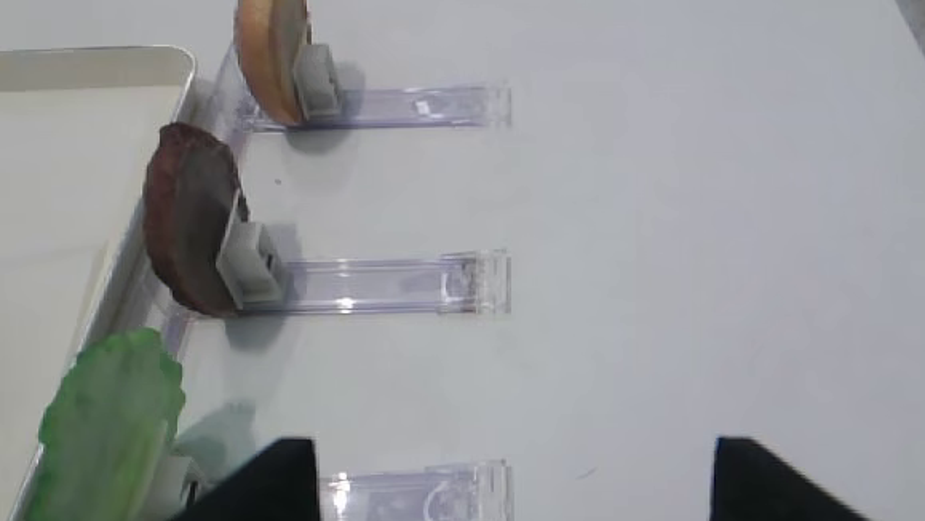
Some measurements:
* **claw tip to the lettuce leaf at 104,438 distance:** 21.4 centimetres.
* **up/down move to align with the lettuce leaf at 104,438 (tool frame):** 7.1 centimetres down.
